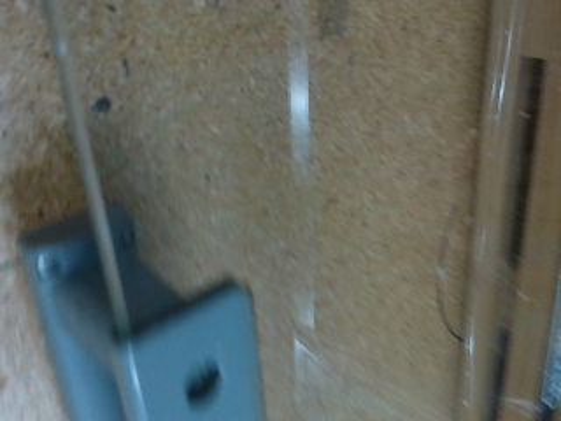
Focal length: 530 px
The surface at (449, 121) has a depth from the camera of 20.7 centimeters.
Along the camera's viewing axis, the surface at (34, 337) is 13.6 centimeters out.
Measured from the camera, the surface at (505, 35) is 19.9 centimeters away.
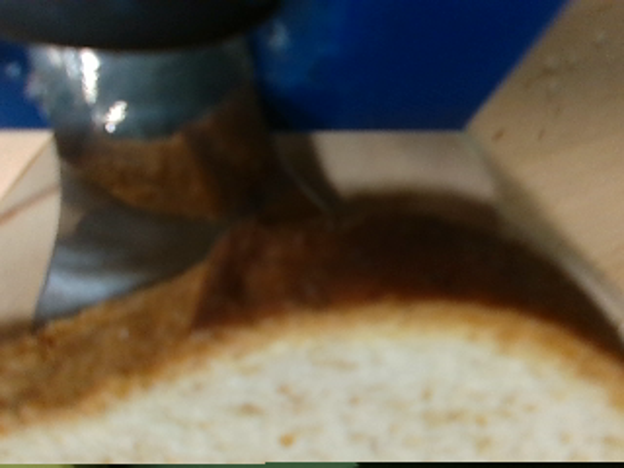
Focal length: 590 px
The surface at (492, 141) has a depth from the camera of 9.2 centimeters.
Along the camera's viewing axis, the surface at (607, 229) is 10.0 centimeters out.
Measured from the camera, the surface at (609, 240) is 10.1 centimeters away.
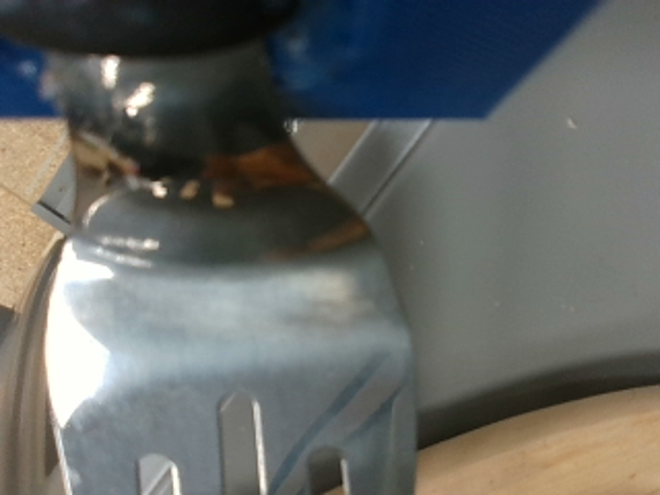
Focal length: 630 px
The surface at (578, 434) has a depth from the camera of 12.3 centimeters.
Along the camera's viewing axis, the surface at (592, 427) is 12.3 centimeters out.
Measured from the camera, the surface at (640, 137) is 12.4 centimeters away.
